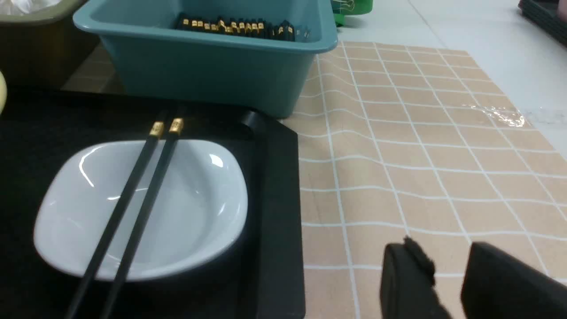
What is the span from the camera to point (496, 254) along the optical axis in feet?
0.324

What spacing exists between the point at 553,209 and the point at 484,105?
17.9 cm

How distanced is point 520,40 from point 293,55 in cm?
53.3

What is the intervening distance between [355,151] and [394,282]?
0.299 metres

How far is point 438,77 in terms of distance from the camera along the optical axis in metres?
0.540

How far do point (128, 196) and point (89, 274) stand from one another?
0.074 metres

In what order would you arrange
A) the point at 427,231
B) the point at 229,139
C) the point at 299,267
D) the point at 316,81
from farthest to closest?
the point at 316,81, the point at 229,139, the point at 427,231, the point at 299,267

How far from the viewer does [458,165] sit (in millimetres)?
388

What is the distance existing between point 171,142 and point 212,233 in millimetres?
85

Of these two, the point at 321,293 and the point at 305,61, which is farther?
the point at 305,61

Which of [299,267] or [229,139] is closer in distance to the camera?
[299,267]

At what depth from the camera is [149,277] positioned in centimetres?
22.4

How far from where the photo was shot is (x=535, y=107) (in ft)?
1.642

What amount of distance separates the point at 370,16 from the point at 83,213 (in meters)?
0.598

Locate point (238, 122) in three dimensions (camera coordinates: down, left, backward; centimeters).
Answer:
(-4.3, 5.3, -39.4)

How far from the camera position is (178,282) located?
0.255m

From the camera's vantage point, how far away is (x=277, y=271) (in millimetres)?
234

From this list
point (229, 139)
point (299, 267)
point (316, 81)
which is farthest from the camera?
point (316, 81)

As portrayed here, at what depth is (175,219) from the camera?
11.34 inches

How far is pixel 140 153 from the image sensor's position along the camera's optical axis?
11.92 inches

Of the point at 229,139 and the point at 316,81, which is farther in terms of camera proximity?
the point at 316,81

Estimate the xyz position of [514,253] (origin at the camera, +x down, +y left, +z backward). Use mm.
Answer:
(65, -169, -306)

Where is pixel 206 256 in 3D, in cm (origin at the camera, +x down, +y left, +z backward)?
(5.2, 4.9, -23.4)
